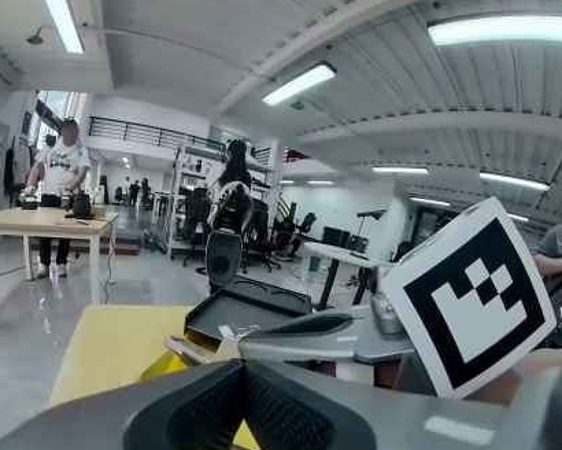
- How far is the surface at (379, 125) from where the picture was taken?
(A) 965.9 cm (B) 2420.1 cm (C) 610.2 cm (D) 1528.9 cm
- A
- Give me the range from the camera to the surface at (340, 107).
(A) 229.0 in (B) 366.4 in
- B
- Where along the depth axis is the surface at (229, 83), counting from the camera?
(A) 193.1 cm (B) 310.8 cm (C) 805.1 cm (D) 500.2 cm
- C
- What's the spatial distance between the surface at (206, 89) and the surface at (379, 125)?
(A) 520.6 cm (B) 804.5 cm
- B
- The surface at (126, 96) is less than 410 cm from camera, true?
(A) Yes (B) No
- B
